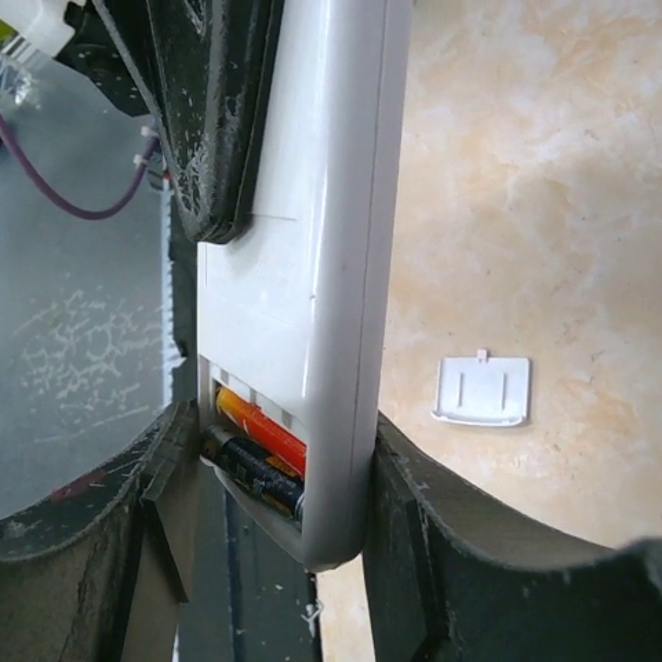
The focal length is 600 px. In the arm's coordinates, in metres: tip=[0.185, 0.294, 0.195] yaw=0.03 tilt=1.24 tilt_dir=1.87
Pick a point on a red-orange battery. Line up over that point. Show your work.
Red-orange battery: at (261, 428)
Where the gripper would land: (516, 460)
Gap right in the picture ≈ 0.014 m, after correcting for the viewing angle (in raw pixels, the point is left of the landing spot)
Gap up in the picture ≈ -0.006 m, after correcting for the viewing angle (in raw pixels, the point is above the landing spot)
Picture right, in the arm's axes = (cos(yaw), sin(yaw)) = (cos(0.03), sin(0.03)) = (1.000, 0.030)
Picture up, in the arm's axes = (-sin(yaw), cos(yaw)) = (-0.030, 1.000)
Move = gap right × picture right + gap up × picture up = 0.014 × (1.000, 0.030) + (-0.006) × (-0.030, 1.000) = (0.014, -0.006) m
Target = tip + move = (0.185, 0.294) + (0.014, -0.006) = (0.199, 0.288) m
Length of the move = √(0.014² + (-0.006)²) = 0.015 m
Lined up before moving (within 0.02 m)? 0.015 < 0.02, so yes
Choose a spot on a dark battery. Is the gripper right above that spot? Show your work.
Dark battery: at (250, 462)
Where the gripper would land: (516, 460)
Gap right in the picture ≈ 0.010 m, after correcting for the viewing angle (in raw pixels, the point is left of the landing spot)
Gap up in the picture ≈ -0.012 m
Picture right, in the arm's axes = (cos(yaw), sin(yaw)) = (cos(0.03), sin(0.03)) = (1.000, 0.030)
Picture up, in the arm's axes = (-sin(yaw), cos(yaw)) = (-0.030, 1.000)
Move = gap right × picture right + gap up × picture up = 0.010 × (1.000, 0.030) + (-0.012) × (-0.030, 1.000) = (0.010, -0.012) m
Target = tip + move = (0.185, 0.294) + (0.010, -0.012) = (0.195, 0.282) m
Length of the move = √(0.010² + (-0.012)²) = 0.016 m
Lined up (within 0.02 m)? 0.016 < 0.02, so yes
